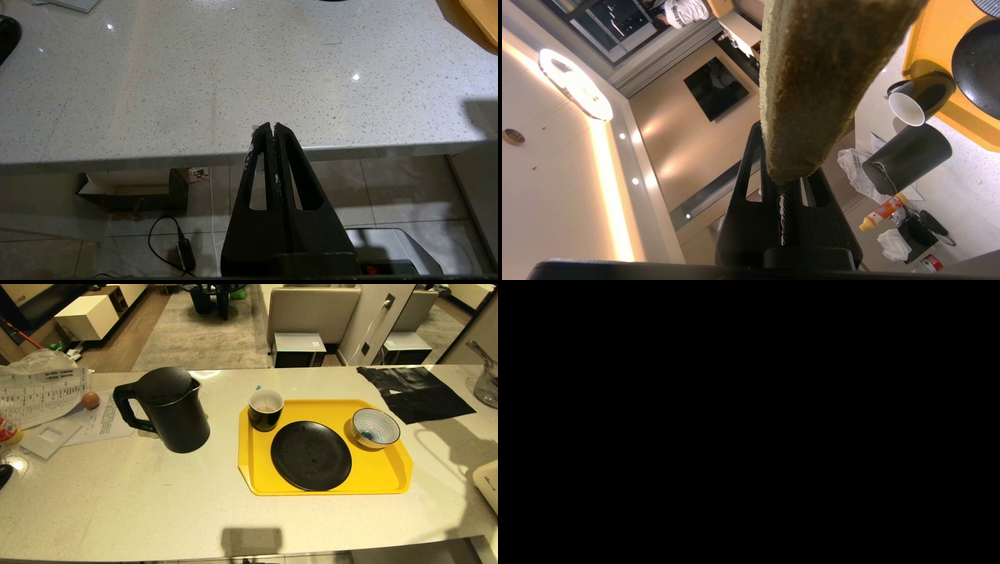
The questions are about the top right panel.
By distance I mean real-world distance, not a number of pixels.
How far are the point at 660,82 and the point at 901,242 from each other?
4.388 metres

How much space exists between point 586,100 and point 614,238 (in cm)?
140.0

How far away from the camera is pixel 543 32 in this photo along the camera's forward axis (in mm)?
3470

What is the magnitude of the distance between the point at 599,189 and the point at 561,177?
41.6 centimetres

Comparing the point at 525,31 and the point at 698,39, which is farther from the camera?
the point at 698,39

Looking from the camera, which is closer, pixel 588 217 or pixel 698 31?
pixel 588 217

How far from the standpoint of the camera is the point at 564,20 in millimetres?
3674

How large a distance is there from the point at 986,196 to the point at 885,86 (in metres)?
0.372

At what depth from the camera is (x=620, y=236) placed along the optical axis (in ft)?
8.630

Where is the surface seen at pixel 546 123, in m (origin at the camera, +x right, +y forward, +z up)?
(-2.287, 2.758, 0.188)

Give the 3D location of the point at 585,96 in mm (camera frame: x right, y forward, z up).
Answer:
(-1543, 2303, 412)

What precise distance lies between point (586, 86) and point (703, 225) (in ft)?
6.493

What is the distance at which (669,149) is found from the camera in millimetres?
3752

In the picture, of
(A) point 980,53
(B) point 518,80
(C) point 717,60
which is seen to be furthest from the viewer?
(C) point 717,60

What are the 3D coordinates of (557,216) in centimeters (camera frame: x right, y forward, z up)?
(-172.1, 219.9, -67.4)

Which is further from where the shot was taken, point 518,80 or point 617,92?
point 617,92

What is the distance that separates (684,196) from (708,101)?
148.6 centimetres

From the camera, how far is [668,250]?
2.955 metres

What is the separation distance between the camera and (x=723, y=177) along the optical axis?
328.3 cm

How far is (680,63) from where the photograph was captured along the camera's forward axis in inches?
178.31

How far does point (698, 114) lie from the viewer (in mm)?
3884

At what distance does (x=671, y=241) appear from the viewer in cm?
299.7

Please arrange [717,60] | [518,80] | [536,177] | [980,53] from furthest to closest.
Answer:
1. [717,60]
2. [518,80]
3. [536,177]
4. [980,53]
